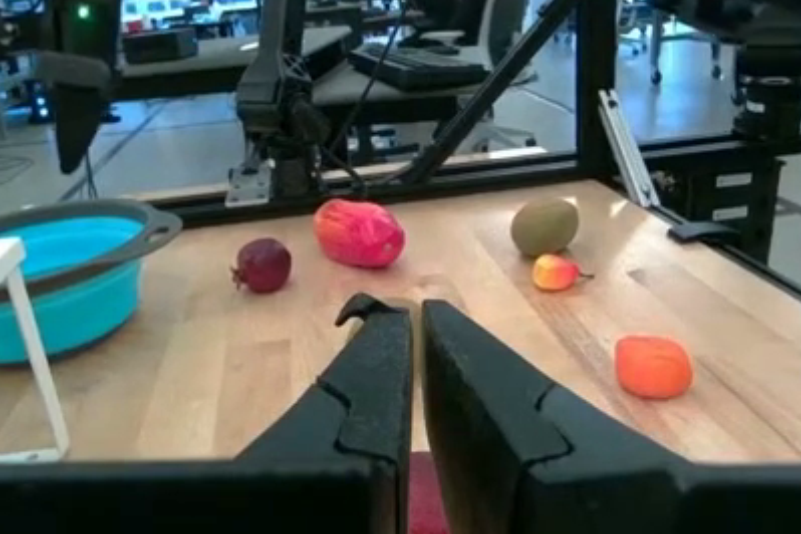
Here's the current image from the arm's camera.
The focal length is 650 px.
The depth of the red fruit at pixel (x=261, y=270) is 56.1 cm.
The red fruit at pixel (x=261, y=270) measures 4.7 cm across.
